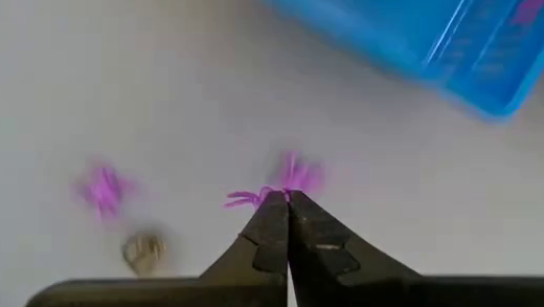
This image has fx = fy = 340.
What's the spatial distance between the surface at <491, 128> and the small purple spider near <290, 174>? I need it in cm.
They're about 11.5 cm apart.
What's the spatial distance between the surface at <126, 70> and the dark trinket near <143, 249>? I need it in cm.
They're about 9.3 cm apart.
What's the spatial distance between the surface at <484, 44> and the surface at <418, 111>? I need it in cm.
They're about 4.4 cm apart.
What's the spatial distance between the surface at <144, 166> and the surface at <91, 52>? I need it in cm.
They're about 6.1 cm apart.
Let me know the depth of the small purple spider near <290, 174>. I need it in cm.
That's 18.2 cm.
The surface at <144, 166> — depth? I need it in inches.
About 6.7 in from the camera.
